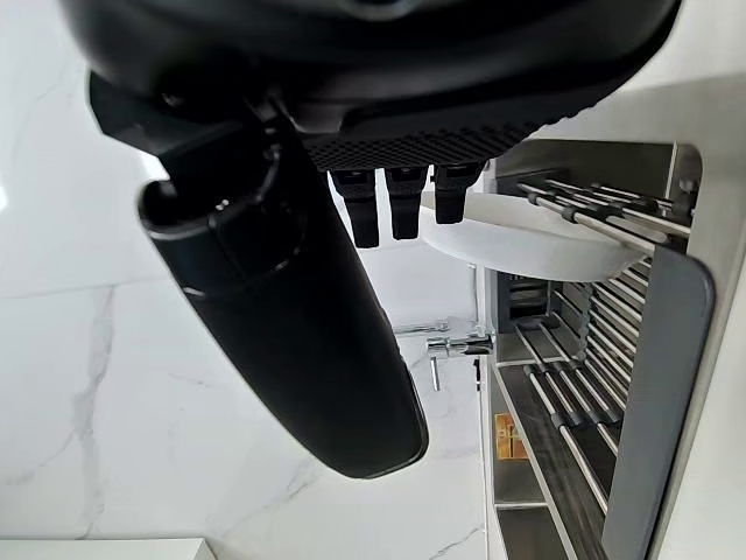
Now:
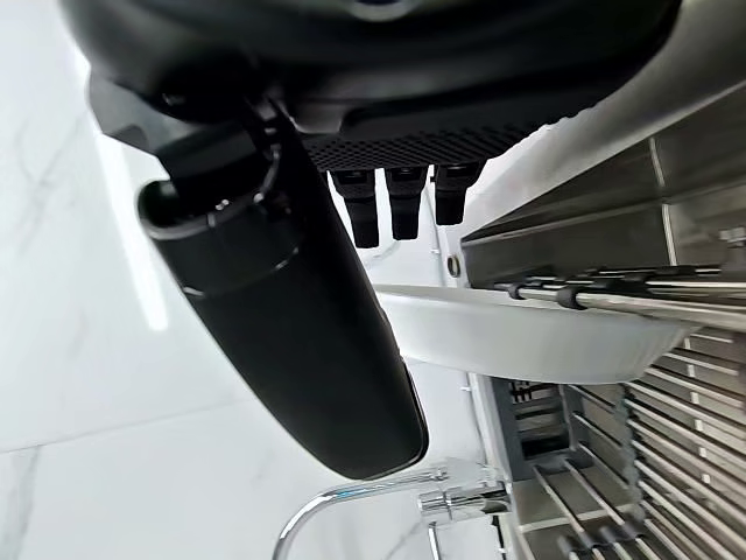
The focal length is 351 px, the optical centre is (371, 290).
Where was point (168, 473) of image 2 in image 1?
hidden
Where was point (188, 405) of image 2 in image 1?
hidden
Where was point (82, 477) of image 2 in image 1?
[154, 312]
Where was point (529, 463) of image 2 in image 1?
[513, 322]
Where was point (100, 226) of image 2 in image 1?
hidden
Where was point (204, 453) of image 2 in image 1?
hidden
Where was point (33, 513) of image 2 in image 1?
[115, 337]
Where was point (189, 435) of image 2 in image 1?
hidden
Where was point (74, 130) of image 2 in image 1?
out of view
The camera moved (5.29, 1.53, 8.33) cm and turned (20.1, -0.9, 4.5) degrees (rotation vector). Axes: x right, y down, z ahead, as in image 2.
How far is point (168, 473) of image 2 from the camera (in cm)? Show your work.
In image 1: hidden, so can't triangulate
Estimated depth ≈ 53.9 cm
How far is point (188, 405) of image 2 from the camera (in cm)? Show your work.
In image 1: hidden, so can't triangulate
Estimated depth ≈ 54.1 cm
